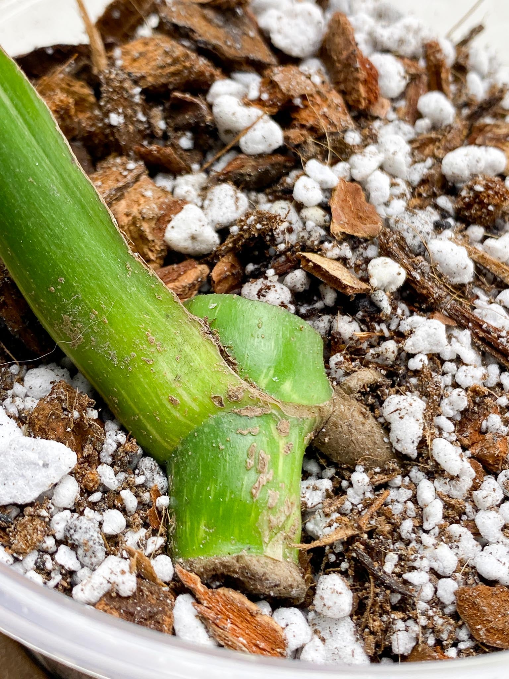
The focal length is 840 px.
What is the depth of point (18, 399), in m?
0.12
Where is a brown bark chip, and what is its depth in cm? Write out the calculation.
Position in the image: (235, 618)
Edge pixels: (175, 570), (284, 654)
Span in the image = sqrt((284 - 175)^2 + (654 - 570)^2) = 138 px
Real span ≈ 1.8 cm
Depth = focal length * real span / span in the image = 840 * 1.8 / 138 = 11.0 cm
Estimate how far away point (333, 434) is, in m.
0.13
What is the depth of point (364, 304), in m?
0.14
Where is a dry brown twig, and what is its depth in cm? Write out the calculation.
Position in the image: (349, 527)
Edge pixels: (306, 550), (388, 496)
Span in the image = sqrt((388 - 306)^2 + (550 - 496)^2) = 98 px
Real span ≈ 1.4 cm
Depth = focal length * real span / span in the image = 840 * 1.4 / 98 = 12.0 cm
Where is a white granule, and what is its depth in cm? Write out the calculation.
Position in the image: (338, 640)
Edge pixels: (311, 612), (363, 664)
Span in the image = sqrt((363 - 311)^2 + (664 - 612)^2) = 74 px
Real span ≈ 1.0 cm
Depth = focal length * real span / span in the image = 840 * 1.0 / 74 = 11.4 cm
